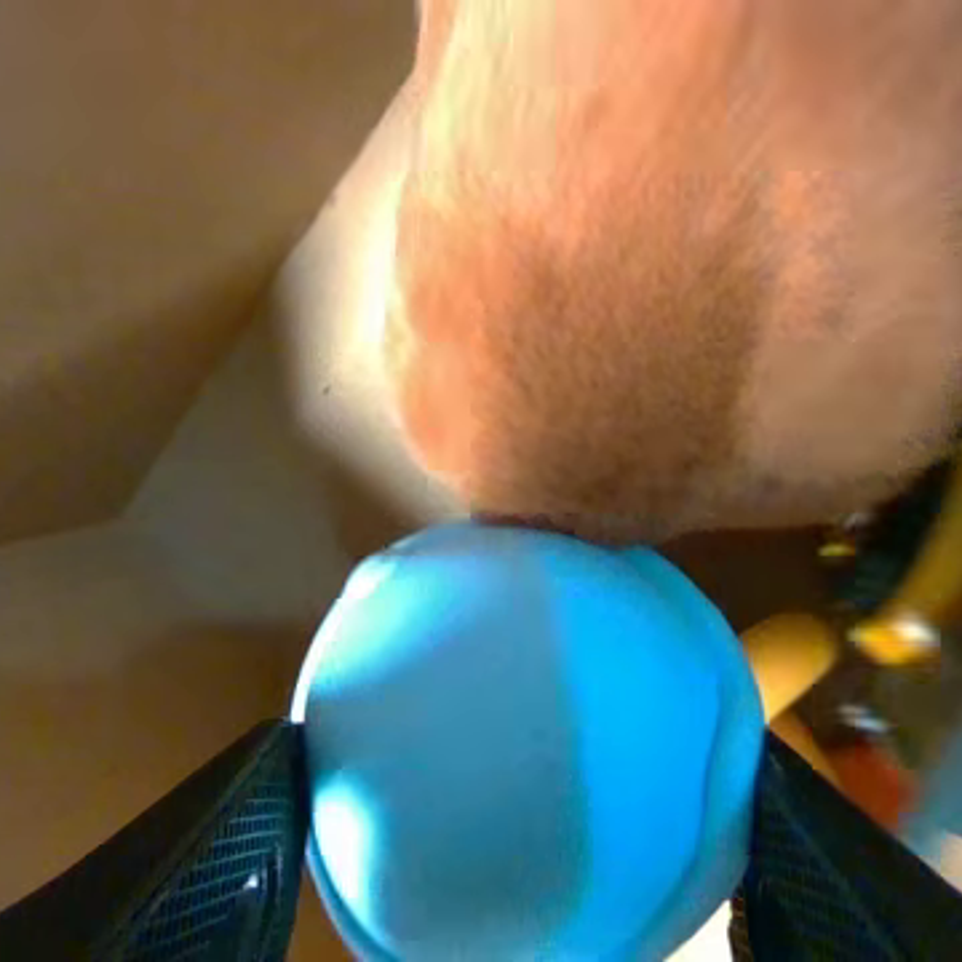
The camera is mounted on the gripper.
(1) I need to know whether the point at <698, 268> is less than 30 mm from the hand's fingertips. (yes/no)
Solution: No.
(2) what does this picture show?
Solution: it's a blurry close-up of a shiny blue rounded object between two dark ridged gripper fingers, with a fuzzy-looking orange-brown thing right behind it.
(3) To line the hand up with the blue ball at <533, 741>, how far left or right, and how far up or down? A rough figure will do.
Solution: 3 mm to the right, 11 mm up.
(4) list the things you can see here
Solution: a shiny blue round object, two dark gripper fingers, a large orange-brown fuzzy-looking shape, a pale shape beside it, and some blurry yellow and red items.
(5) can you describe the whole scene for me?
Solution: a gripper with dark, ridged fingers is at the bottom of the view, with a glossy blue round object between them. a big soft-looking tan and orange shape fills the upper right, and plain brownish surfaces take up the left. at the right edge there's a blurry jumble of yellow, red and dark bits.
